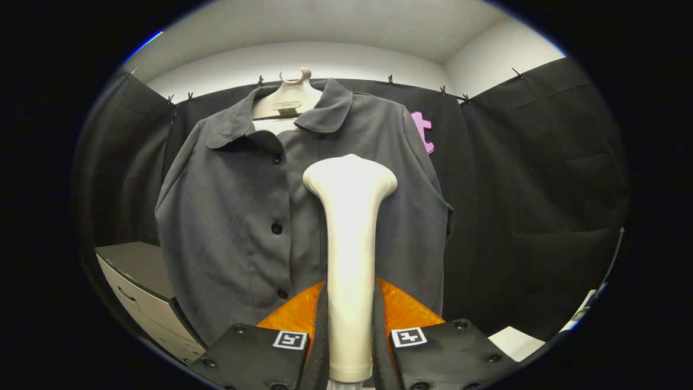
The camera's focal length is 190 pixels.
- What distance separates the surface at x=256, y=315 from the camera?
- 8 inches or so.
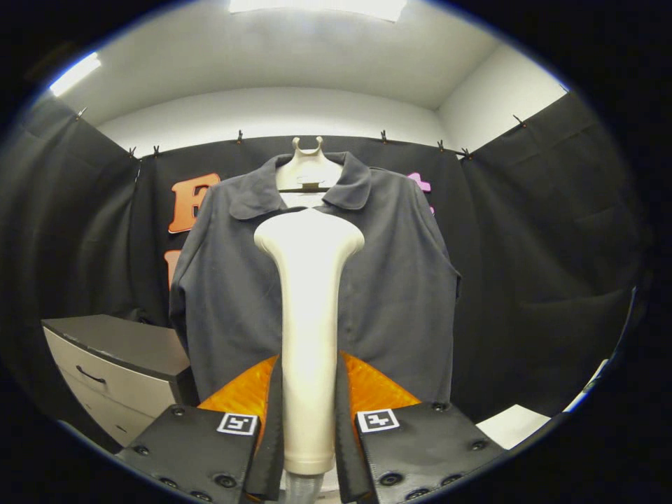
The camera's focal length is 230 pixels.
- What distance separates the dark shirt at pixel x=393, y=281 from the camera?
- 13 inches or so.
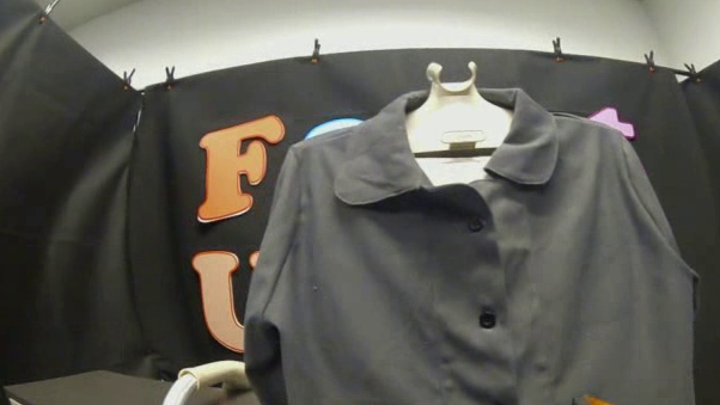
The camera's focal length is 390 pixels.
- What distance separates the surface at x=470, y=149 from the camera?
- 16 inches or so.
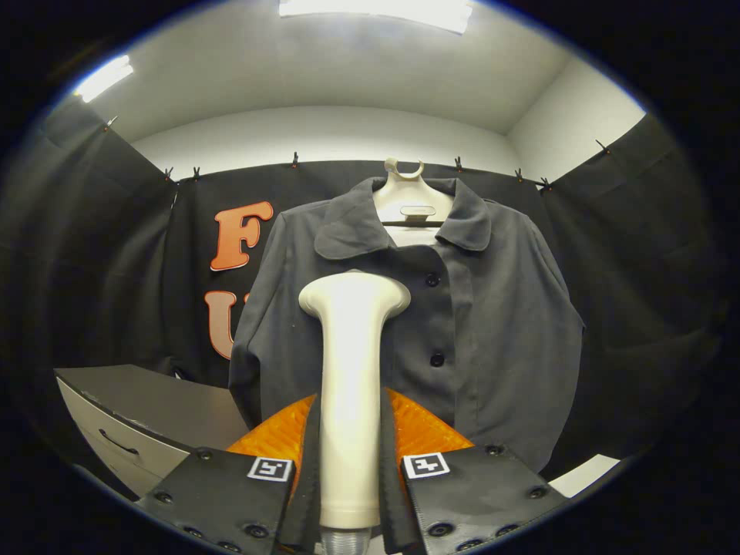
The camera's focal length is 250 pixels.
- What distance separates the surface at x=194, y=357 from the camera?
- 33 inches or so.
